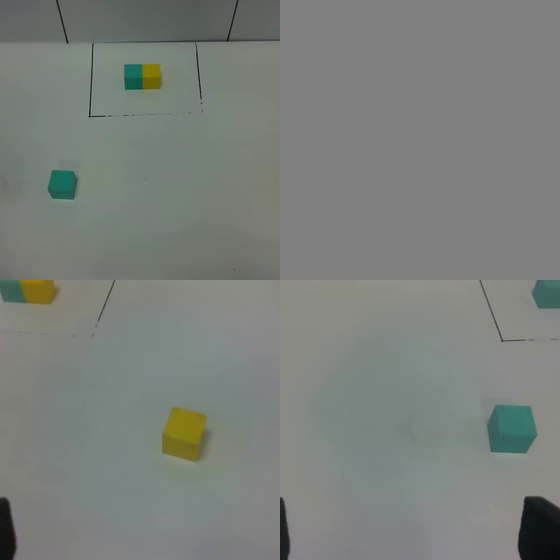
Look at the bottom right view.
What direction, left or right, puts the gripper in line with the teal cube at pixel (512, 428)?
Pretty sure it's right.
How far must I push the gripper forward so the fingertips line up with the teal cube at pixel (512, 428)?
0.222m along the approach axis.
